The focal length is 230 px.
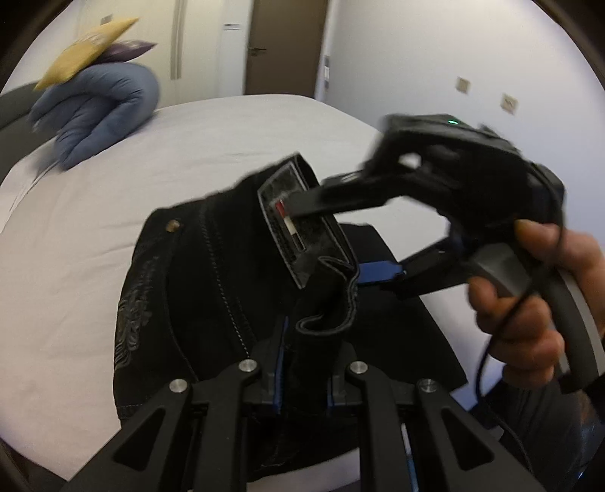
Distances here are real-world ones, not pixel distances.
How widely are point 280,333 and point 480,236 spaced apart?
0.404 feet

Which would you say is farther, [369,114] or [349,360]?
[369,114]

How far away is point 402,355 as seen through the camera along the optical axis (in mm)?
174

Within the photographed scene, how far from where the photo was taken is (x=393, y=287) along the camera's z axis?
0.607 ft

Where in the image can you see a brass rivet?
[173, 226]

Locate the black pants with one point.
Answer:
(212, 288)

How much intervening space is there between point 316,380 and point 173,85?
298.1cm

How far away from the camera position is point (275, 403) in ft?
0.209

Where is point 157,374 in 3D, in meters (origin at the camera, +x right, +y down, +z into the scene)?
(-0.098, 0.080, 0.123)

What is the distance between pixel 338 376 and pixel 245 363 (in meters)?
0.034

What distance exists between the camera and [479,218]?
10.1 centimetres

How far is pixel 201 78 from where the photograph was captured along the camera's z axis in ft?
6.328

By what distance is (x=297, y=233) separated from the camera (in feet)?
0.492

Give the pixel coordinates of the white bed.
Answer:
(95, 227)

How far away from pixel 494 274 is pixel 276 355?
0.382 feet

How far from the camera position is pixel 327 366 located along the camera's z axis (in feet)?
0.253

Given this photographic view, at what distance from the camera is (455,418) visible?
46 mm

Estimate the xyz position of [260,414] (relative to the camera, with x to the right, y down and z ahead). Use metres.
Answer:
(-0.014, 0.054, 0.066)

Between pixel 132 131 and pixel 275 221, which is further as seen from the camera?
pixel 132 131

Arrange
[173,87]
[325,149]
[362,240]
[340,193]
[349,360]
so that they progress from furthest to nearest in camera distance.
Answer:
[173,87] > [325,149] > [362,240] > [340,193] > [349,360]

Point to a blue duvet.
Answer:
(102, 114)
